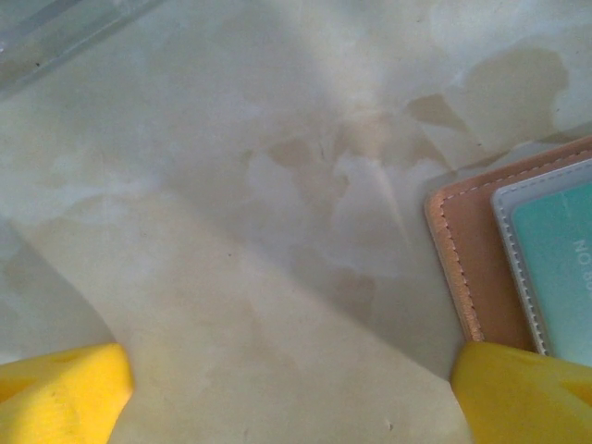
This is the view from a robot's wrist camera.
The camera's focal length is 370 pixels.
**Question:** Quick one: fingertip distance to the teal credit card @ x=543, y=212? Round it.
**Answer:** 7 centimeters

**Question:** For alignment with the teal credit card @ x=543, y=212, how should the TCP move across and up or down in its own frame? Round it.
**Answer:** 6 centimeters right and 4 centimeters up

